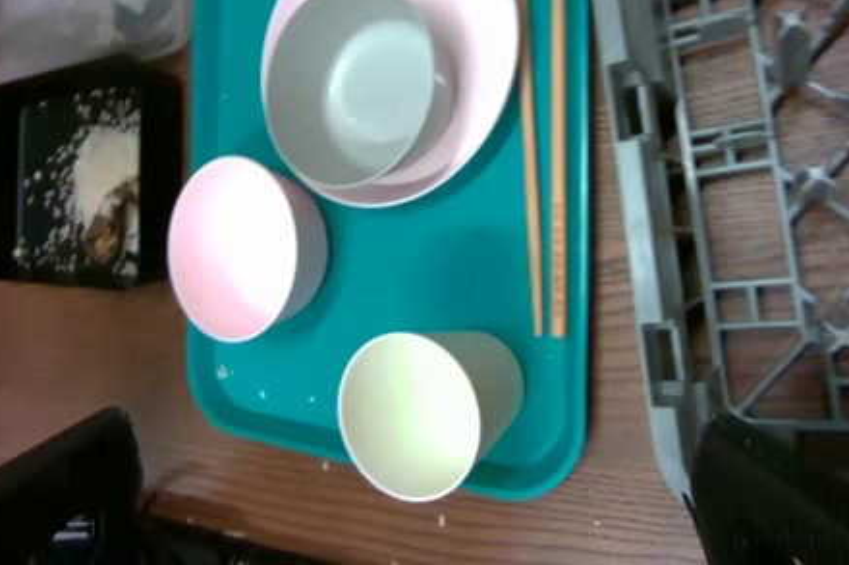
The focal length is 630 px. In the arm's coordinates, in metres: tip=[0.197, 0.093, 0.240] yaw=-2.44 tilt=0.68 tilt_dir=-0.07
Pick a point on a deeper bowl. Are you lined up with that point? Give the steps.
Deeper bowl: at (361, 76)
Where the gripper would land if lowered vertically: (623, 323)
Gap right in the image: about -0.182 m
Gap up in the image: about 0.132 m
Image right, in the arm's axes = (cos(yaw), sin(yaw)) = (cos(-2.44), sin(-2.44)) = (-0.764, -0.645)
Image up, in the arm's axes = (-sin(yaw), cos(yaw)) = (0.645, -0.764)
Move = gap right * image right + gap up * image up = -0.182 * (-0.764, -0.645) + 0.132 * (0.645, -0.764) = (0.224, 0.017) m
Goal = tip + move = (0.197, 0.093) + (0.224, 0.017) = (0.421, 0.110) m
Distance to move = sqrt(0.224^2 + 0.017^2) = 0.225 m
Lined up (within 0.02 m)? 0.225 >= 0.02, so no
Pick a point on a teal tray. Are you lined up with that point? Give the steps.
Teal tray: at (429, 272)
Where the gripper would land if lowered vertically: (623, 323)
Gap right in the image: about -0.135 m
Gap up in the image: about 0.007 m
Image right, in the arm's axes = (cos(yaw), sin(yaw)) = (cos(-2.44), sin(-2.44)) = (-0.764, -0.645)
Image up, in the arm's axes = (-sin(yaw), cos(yaw)) = (0.645, -0.764)
Move = gap right * image right + gap up * image up = -0.135 * (-0.764, -0.645) + 0.007 * (0.645, -0.764) = (0.108, 0.082) m
Goal = tip + move = (0.197, 0.093) + (0.108, 0.082) = (0.305, 0.175) m
Distance to move = sqrt(0.108^2 + 0.082^2) = 0.136 m
Lined up (within 0.02 m)? 0.136 >= 0.02, so no
